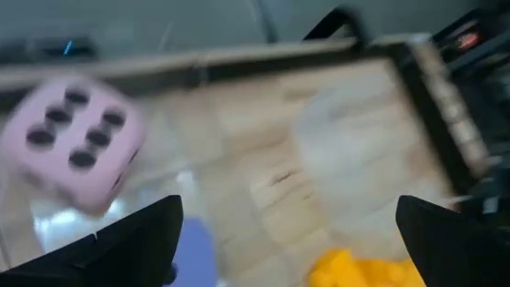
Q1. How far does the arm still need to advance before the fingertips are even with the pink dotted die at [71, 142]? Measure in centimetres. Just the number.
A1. 10.1

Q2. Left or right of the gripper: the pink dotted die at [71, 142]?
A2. left

